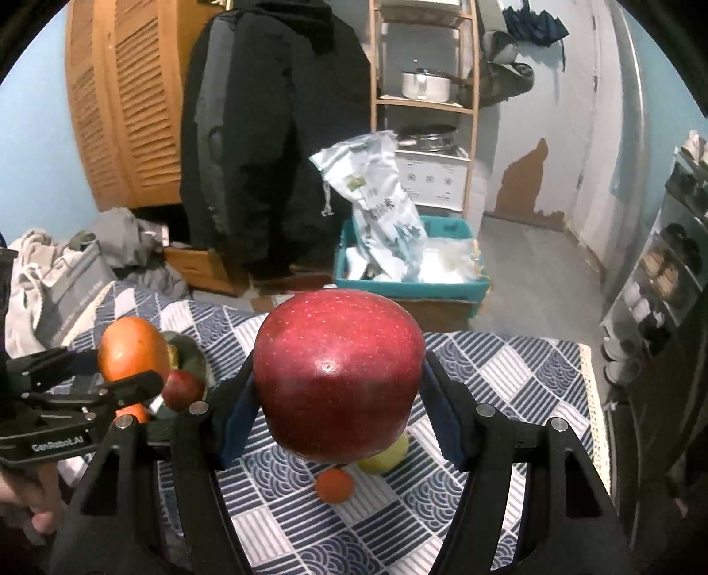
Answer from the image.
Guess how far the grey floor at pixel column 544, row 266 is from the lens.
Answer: 1155 mm.
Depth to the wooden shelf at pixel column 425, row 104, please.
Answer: 603 mm.
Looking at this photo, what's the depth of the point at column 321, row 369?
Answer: 79 mm.
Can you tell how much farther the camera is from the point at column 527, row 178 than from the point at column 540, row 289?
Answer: 246 mm.
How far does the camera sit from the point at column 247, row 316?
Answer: 463 mm.
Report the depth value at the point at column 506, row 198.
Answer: 1413 mm.
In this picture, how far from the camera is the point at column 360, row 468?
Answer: 271 mm.
